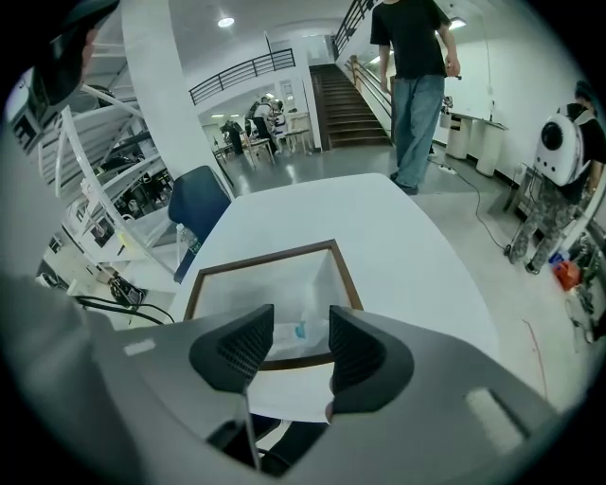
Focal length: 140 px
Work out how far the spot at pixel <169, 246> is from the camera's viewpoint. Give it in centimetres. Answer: 127 cm
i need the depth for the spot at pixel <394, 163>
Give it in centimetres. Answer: 154 cm
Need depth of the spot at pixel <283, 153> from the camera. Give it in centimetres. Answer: 268 cm
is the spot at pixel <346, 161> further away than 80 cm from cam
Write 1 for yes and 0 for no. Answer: 1
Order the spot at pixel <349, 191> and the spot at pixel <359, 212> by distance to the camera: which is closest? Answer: the spot at pixel <359, 212>
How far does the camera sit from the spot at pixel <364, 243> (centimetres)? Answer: 26 cm
